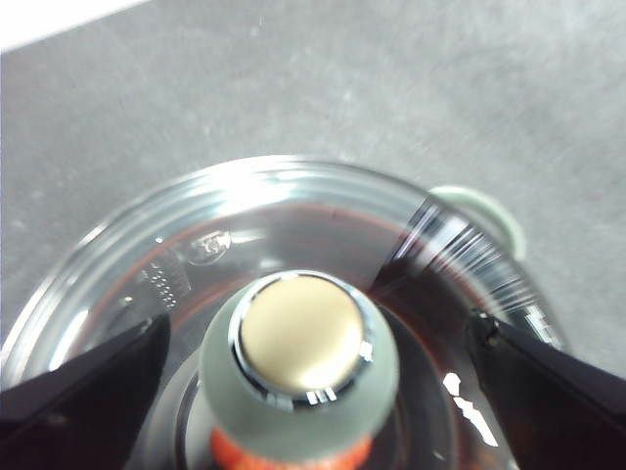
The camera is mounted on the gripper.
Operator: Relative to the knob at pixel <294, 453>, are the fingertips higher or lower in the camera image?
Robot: higher
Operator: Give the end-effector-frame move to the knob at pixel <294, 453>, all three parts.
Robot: left 0.008 m / down 0.044 m / back 0.005 m
